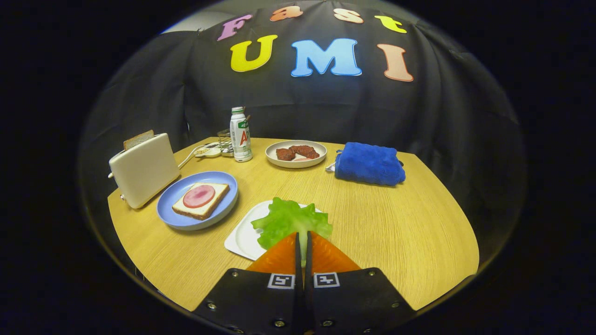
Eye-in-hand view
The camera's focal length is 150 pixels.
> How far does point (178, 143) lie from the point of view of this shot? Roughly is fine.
About 80cm.
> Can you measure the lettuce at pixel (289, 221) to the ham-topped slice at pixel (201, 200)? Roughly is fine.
21cm or so.
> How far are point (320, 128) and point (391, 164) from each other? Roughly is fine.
Close to 47cm.
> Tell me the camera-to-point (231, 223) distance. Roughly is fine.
Estimated at 23cm.
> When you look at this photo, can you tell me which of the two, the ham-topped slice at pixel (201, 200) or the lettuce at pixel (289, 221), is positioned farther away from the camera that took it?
My answer is the ham-topped slice.
